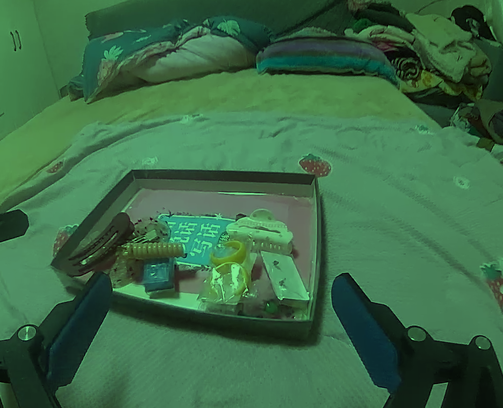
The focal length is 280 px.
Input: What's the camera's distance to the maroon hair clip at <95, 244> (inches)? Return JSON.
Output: {"answer_in": 11.4}
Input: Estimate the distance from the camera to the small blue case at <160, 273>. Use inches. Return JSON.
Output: {"answer_in": 10.6}
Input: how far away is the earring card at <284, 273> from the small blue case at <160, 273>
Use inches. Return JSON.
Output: {"answer_in": 5.0}
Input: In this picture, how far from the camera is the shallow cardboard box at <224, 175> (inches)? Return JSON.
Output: {"answer_in": 16.1}
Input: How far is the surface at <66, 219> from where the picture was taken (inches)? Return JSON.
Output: {"answer_in": 14.9}
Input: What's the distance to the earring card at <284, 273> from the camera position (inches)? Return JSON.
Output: {"answer_in": 10.3}
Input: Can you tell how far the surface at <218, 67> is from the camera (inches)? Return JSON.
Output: {"answer_in": 47.1}
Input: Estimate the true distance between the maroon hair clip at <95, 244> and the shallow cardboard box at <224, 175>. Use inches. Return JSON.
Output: {"answer_in": 8.3}
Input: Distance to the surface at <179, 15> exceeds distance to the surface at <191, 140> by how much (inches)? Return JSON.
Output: {"answer_in": 42.2}
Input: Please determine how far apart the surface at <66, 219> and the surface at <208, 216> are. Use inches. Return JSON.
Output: {"answer_in": 9.8}
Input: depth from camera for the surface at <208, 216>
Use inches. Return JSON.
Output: {"answer_in": 14.7}
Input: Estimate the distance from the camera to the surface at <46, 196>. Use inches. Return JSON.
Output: {"answer_in": 16.4}
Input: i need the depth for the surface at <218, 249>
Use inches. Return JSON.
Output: {"answer_in": 11.4}
